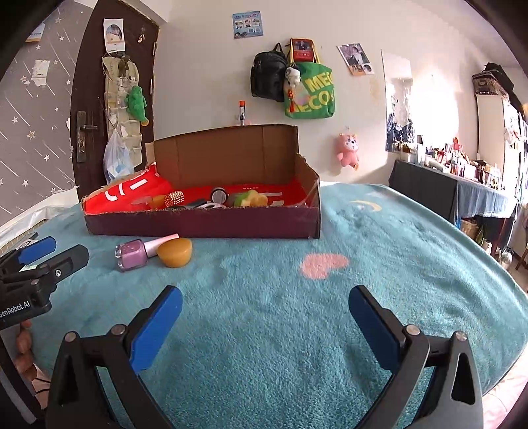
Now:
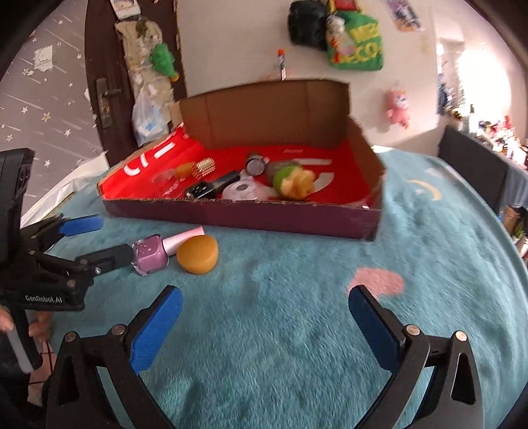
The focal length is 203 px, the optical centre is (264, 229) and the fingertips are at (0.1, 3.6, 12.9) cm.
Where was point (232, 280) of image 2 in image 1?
[204, 269]
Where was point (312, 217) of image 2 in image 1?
[266, 220]
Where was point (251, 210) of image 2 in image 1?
[219, 216]
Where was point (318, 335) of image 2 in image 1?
[281, 296]
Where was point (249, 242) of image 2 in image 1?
[216, 245]
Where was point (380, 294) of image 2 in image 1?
[329, 268]
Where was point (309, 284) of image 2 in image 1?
[268, 266]
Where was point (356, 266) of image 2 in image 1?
[306, 253]
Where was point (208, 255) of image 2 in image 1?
[184, 251]
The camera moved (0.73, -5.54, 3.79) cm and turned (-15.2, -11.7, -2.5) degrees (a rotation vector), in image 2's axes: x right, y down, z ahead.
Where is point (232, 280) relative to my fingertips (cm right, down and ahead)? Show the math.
In image 1: (204, 269)
Lens distortion: small
Corrected for the turn = (204, 269) rotated by (15.2, 11.7, 2.5) degrees = (247, 212)
Shift in y = 212 - 280 = -68 px
Pixels from centre = 212 - 229 = -17 px
Depth = (focal length · move down - pixels from centre · move ahead) / shift = (203 · (-5.54) - (-17) · 3.79) / (-68) = (-1124.62 - (-64.43)) / (-68) = -1060.19 / (-68) = 15.6 cm
Right of the camera ≈ -2.6 cm
Down from the camera ≈ 4.1 cm
Offset = (right, down, depth) - fingertips = (-2.6, 4.1, 15.6) - (0.1, 3.6, 12.9) = (-2.7, 0.5, 2.7) cm
Between the fingers? no
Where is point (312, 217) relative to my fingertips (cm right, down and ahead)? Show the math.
In image 1: (266, 220)
Lens distortion: small
Corrected for the turn = (266, 220) rotated by (15.2, 11.7, 2.5) degrees = (311, 164)
Shift in y = 164 - 217 = -53 px
Pixels from centre = 164 - 229 = -65 px
Depth = (focal length · move down - pixels from centre · move ahead) / shift = (203 · (-5.54) - (-65) · 3.79) / (-53) = (-1124.62 - (-246.35)) / (-53) = -878.27 / (-53) = 16.6 cm
Right of the camera = (x - centre x) · depth / focal length = (312 - 264) · 16.6 / 203 = 3.9 cm
Down from the camera = (y - centre y) · depth / focal length = (217 - 229) · 16.6 / 203 = -1.0 cm
Offset = (right, down, depth) - fingertips = (3.9, -1.0, 16.6) - (0.1, 3.6, 12.9) = (3.8, -4.6, 3.7) cm
Between the fingers? no
